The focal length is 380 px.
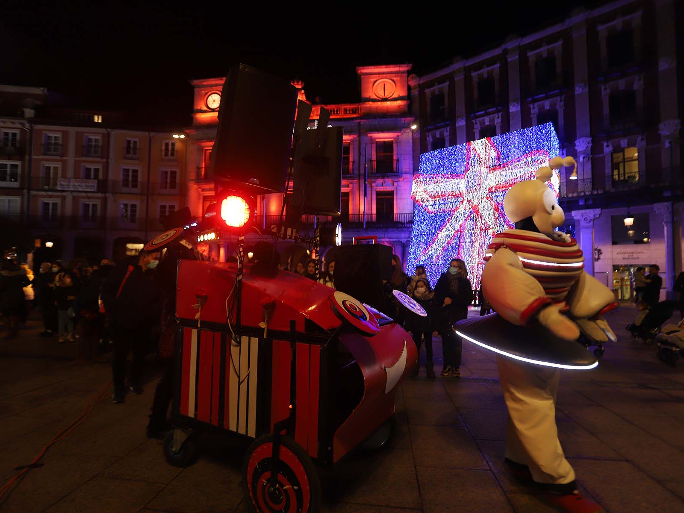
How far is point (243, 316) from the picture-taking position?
7.95ft

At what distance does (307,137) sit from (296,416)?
230 cm

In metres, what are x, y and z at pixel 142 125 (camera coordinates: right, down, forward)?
(-16.63, -10.87, 31.03)

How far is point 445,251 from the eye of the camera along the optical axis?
18062 mm

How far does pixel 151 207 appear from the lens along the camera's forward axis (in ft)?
99.9

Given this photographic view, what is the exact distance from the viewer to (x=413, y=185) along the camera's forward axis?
1990cm

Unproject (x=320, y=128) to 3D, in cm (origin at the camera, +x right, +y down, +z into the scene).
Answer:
(-19, -113, 333)

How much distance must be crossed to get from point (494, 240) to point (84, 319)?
257 inches

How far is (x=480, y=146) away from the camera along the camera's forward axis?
1720 cm

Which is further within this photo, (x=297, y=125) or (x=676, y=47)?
(x=676, y=47)

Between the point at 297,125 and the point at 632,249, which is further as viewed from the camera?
the point at 632,249

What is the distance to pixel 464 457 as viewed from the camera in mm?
3057

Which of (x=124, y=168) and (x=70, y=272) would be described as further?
(x=124, y=168)

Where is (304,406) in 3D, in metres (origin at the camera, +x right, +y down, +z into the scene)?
(-0.22, 0.88, 2.21)

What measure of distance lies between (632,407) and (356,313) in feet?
13.4

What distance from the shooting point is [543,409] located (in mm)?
2563

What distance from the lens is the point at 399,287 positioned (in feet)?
20.8

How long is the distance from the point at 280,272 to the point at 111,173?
33.9 metres

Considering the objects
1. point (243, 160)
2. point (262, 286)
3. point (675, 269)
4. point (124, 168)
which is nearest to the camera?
point (262, 286)

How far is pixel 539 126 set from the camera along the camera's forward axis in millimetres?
15203

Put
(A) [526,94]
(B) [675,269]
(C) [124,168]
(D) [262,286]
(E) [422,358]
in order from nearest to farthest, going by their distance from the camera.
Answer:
(D) [262,286]
(E) [422,358]
(B) [675,269]
(A) [526,94]
(C) [124,168]

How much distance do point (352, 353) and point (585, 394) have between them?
13.1ft

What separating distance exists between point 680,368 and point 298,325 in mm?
7232
